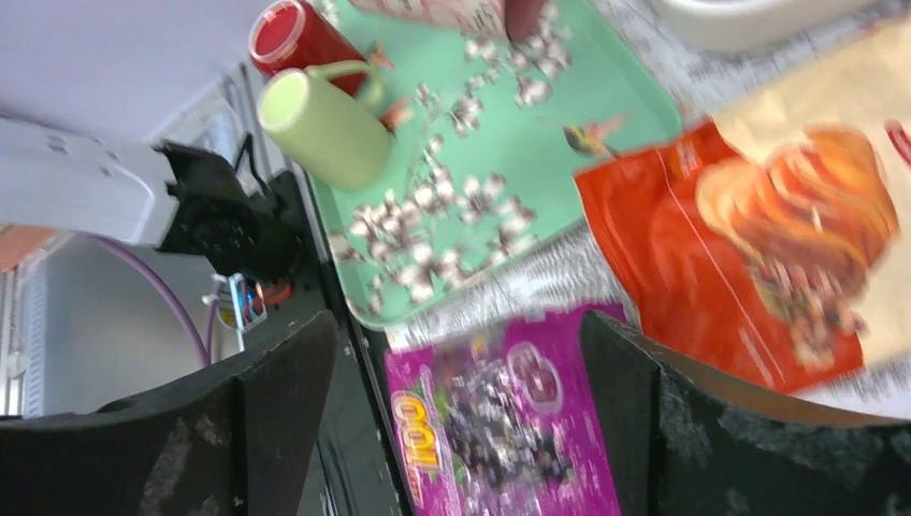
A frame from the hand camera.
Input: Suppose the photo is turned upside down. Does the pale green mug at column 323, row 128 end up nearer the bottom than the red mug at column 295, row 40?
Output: No
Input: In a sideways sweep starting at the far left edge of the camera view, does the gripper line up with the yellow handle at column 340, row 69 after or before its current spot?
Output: Before
